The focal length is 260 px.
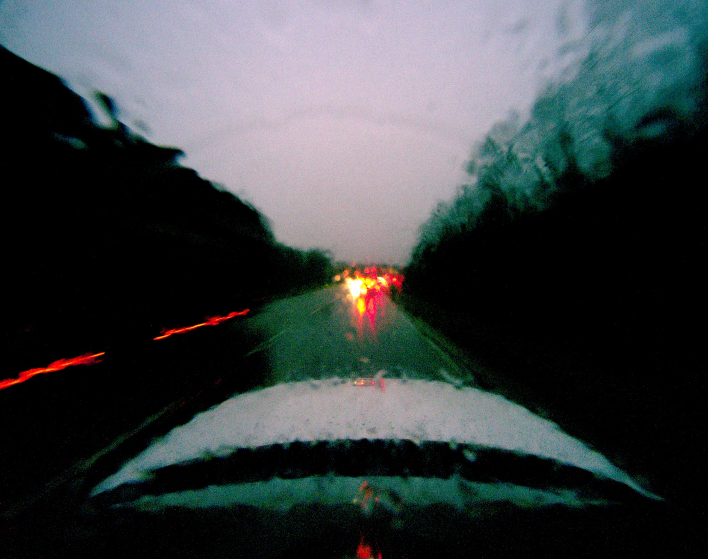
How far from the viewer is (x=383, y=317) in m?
34.1

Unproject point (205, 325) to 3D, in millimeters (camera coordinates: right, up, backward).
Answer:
(-3139, -953, -5418)

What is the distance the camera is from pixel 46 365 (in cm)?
269

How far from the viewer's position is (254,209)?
764cm

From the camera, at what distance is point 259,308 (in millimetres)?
8075

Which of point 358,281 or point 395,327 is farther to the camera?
point 358,281

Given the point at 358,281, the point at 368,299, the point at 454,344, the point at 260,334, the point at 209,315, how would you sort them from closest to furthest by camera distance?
the point at 209,315
the point at 454,344
the point at 260,334
the point at 368,299
the point at 358,281

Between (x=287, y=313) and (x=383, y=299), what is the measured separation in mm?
23469

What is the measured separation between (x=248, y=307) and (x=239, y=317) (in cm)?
46

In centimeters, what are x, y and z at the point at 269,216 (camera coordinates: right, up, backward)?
(-289, 197, -856)

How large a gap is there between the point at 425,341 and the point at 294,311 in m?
7.29

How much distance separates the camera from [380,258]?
34.2m

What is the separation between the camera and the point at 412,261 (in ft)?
111

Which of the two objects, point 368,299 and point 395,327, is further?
point 395,327

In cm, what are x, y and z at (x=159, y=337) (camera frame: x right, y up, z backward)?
(-312, -92, -414)

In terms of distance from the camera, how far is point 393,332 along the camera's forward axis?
111 feet

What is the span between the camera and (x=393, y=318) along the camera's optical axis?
111ft

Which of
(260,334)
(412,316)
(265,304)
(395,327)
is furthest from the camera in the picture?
(395,327)

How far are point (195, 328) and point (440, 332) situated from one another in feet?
20.0

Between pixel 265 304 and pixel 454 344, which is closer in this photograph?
pixel 454 344

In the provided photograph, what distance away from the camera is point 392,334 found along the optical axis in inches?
1319

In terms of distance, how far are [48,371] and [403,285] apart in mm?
32470

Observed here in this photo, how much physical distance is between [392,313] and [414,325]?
25.4 metres
